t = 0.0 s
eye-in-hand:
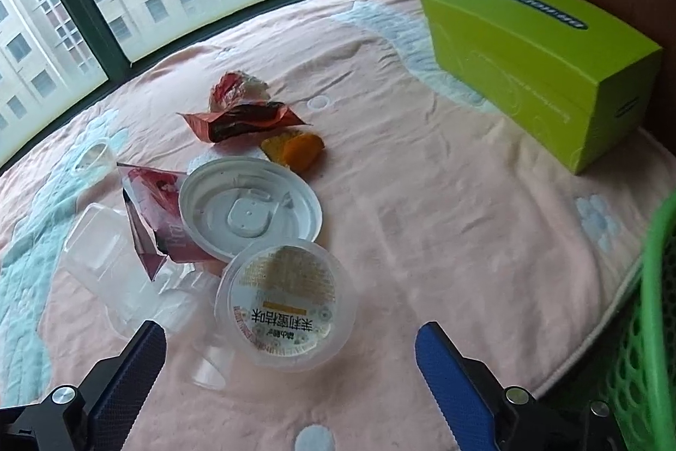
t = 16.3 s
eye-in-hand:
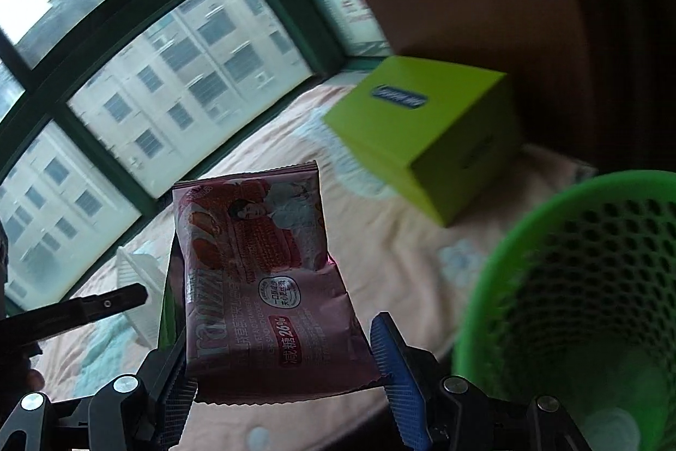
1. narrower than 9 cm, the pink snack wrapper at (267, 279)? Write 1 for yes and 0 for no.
1
